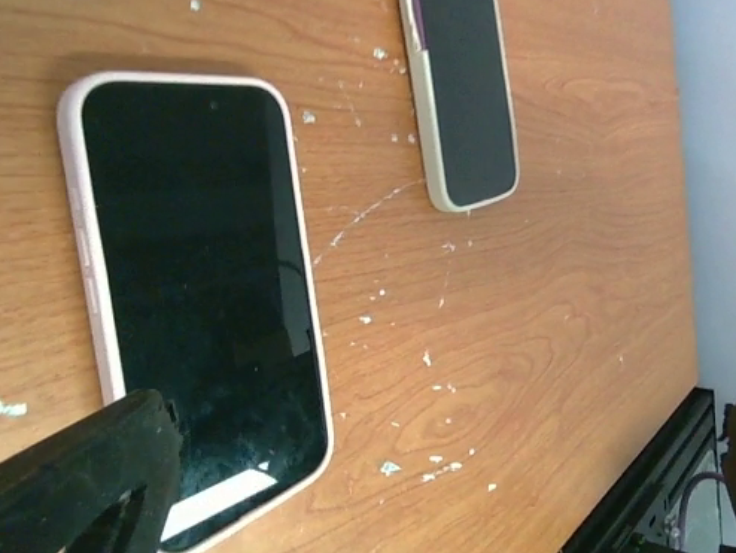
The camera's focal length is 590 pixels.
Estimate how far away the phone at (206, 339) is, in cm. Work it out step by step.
Physical size: about 15.0 cm
Edge pixels: (166, 75), (235, 529)
Size in pixels = sqrt((235 - 166)^2 + (529 - 75)^2) = 459 px
Distance = focal length * physical size / size in pixels = 590 * 15.0 / 459 = 19.3 cm
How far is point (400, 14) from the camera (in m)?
0.288
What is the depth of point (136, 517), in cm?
8.4
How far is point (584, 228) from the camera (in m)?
0.447
